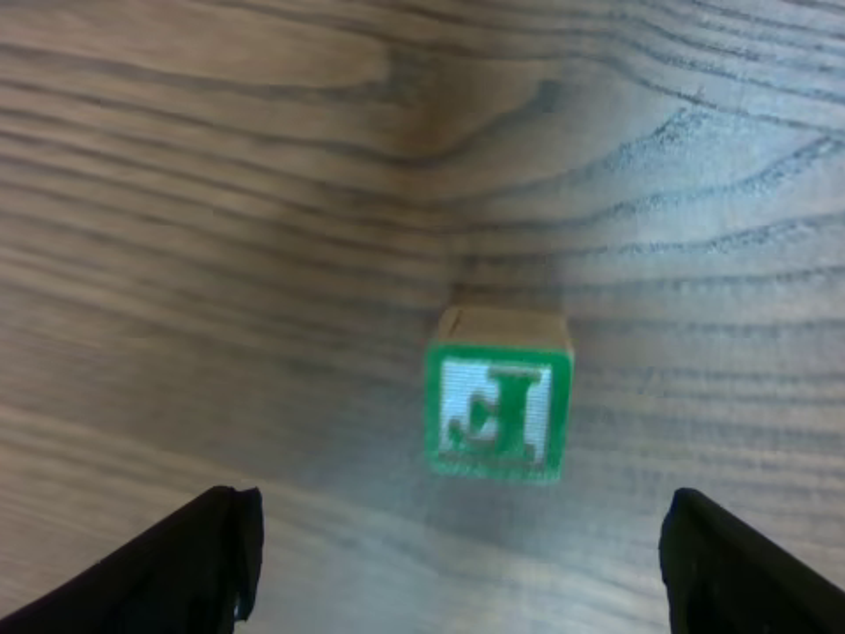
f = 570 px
Is the lettered cube at column 499, row 354 small enough across to fit a 10 mm opening? Reply YES or NO. Answer: NO
The lettered cube at column 499, row 354 is how far from the camera? Answer: 126 mm
